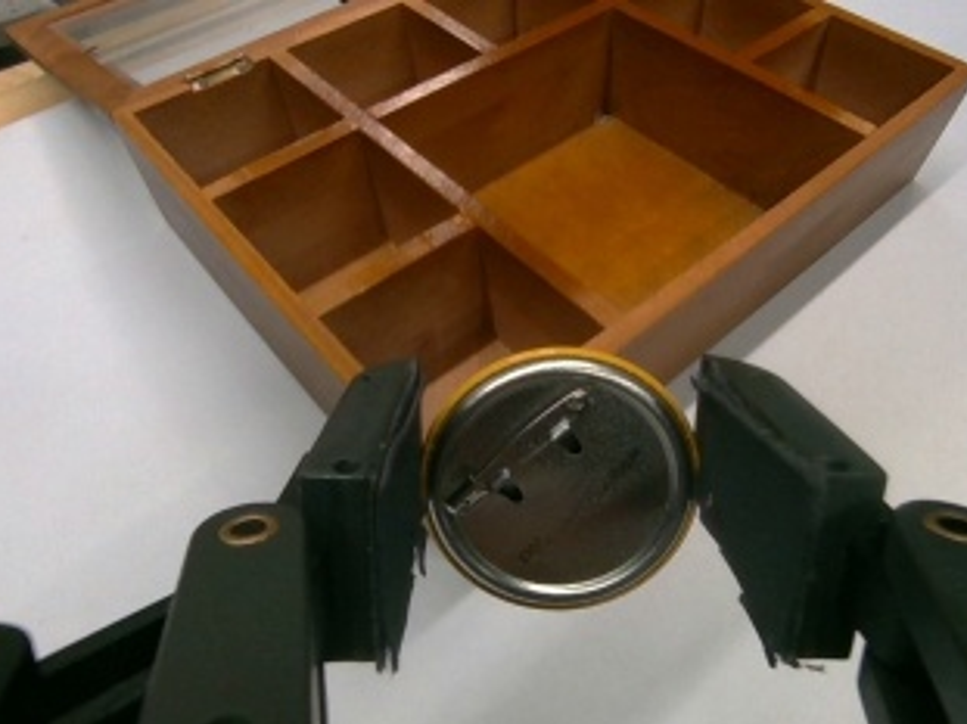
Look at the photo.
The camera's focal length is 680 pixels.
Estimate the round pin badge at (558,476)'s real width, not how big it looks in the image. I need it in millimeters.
about 37 mm

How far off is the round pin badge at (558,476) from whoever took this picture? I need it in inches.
about 3.8 in

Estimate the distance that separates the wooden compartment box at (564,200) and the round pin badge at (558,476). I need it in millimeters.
about 207 mm

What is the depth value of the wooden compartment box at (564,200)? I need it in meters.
about 0.282 m

